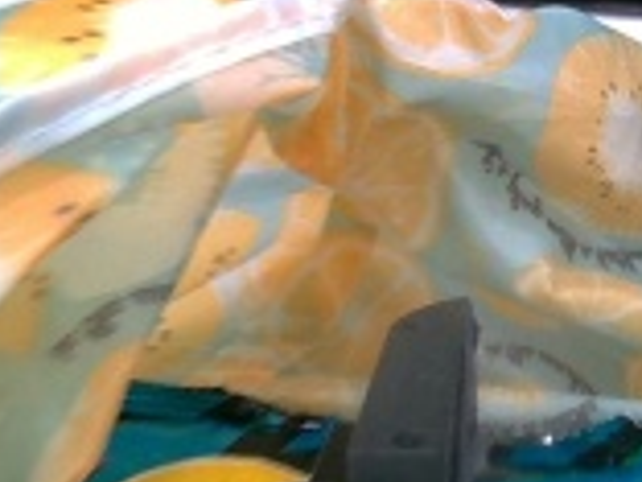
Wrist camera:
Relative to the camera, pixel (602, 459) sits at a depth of 0.171 m.
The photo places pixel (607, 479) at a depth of 0.167 m.
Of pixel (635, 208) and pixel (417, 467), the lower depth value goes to pixel (417, 467).
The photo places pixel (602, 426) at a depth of 0.179 m.
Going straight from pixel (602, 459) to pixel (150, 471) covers 0.087 m.
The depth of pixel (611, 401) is 0.184 m.
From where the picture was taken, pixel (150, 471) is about 0.171 m away.
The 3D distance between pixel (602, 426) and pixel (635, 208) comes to 0.047 m.
